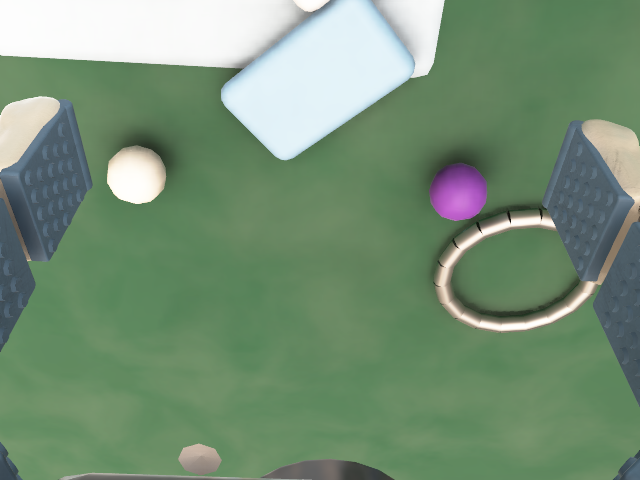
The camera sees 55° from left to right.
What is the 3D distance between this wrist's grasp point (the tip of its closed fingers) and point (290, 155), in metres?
0.044

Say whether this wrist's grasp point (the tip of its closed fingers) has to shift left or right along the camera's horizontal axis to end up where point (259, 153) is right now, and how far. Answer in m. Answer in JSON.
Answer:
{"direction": "left", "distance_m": 0.019}

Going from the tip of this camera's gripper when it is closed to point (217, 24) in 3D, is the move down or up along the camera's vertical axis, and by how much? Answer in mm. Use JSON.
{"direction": "up", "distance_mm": 38}

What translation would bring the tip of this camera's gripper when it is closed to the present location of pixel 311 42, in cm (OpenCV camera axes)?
(-0.2, -3.1, 2.0)

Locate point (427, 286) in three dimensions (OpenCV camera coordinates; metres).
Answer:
(0.041, 0.018, 0.231)

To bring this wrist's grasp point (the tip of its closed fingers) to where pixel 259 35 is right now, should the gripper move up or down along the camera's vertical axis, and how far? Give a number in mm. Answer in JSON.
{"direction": "up", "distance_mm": 36}

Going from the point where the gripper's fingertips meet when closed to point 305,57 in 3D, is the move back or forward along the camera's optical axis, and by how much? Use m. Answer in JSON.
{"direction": "forward", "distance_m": 0.022}

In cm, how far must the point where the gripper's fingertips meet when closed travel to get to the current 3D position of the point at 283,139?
4.2

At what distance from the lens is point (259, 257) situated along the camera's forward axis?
0.224 meters

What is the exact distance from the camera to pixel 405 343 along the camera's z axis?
254 millimetres

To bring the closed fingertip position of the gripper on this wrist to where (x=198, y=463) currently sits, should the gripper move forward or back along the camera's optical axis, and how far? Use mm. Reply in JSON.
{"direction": "back", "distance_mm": 105}

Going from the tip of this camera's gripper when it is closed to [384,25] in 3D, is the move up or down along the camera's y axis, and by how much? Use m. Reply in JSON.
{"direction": "up", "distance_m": 0.035}

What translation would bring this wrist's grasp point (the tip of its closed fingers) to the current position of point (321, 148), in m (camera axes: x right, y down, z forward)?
(0.000, -0.009, 0.054)

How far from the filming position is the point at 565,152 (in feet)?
0.438

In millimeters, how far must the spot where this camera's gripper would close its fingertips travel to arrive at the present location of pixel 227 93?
45

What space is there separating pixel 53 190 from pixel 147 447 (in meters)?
0.226

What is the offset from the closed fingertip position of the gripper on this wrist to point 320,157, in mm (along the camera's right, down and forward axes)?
(0, -6, 56)

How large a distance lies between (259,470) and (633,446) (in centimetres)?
18.9

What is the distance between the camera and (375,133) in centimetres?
18.8

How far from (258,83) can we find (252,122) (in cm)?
1.2
